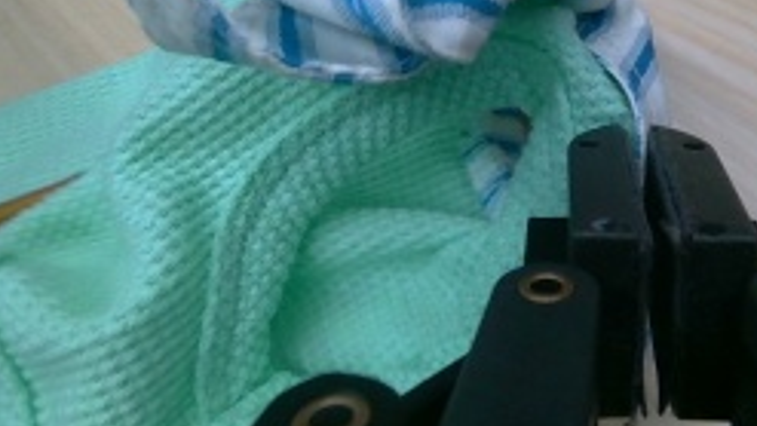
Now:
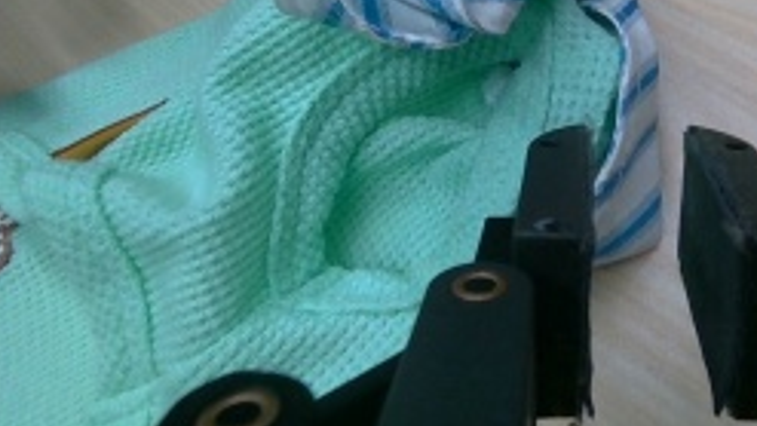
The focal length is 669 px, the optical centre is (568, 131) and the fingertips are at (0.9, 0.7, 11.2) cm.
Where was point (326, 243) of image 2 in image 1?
[272, 344]
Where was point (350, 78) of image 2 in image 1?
[297, 143]
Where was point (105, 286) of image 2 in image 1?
out of view
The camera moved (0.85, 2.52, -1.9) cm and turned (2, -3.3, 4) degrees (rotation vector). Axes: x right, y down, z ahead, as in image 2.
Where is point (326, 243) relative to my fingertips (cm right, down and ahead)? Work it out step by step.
Same point in image 1: (272, 344)
Lens distortion: small
Corrected for the turn = (272, 344) rotated by (-2, 3.3, -4) degrees = (330, 384)
Parallax in y = 384 − 243 = 141 px
Pixels from centre = 384 − 131 = 253 px
Depth = (focal length × move down − pixels from centre × move ahead) / parallax = (669 × 2.52 − 253 × (-1.9)) / 141 = (1685.88 − (-480.7)) / 141 = 2166.58 / 141 = 15.4 cm
Right of the camera = (x − centre x) × depth / focal length = (326 − 568) × 15.4 / 669 = -5.6 cm
Down from the camera = (y − centre y) × depth / focal length = (243 − 131) × 15.4 / 669 = 2.6 cm
Offset = (right, down, depth) − fingertips = (-5.6, 2.6, 15.4) − (0.9, 0.7, 11.2) = (-6.5, 1.9, 4.2) cm
Between the fingers? no
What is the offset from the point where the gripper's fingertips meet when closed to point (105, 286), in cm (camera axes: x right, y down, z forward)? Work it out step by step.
Same point in image 1: out of view, so can't triangulate
Depth by eye ≈ 15.3 cm
Right of the camera = (x − centre x) × depth / focal length = (105 − 568) × 15.3 / 669 = -10.6 cm
Down from the camera = (y − centre y) × depth / focal length = (286 − 131) × 15.3 / 669 = 3.5 cm
Offset = (right, down, depth) − fingertips = (-10.6, 3.5, 15.3) − (0.9, 0.7, 11.2) = (-11.5, 2.8, 4.1) cm
Between the fingers? no
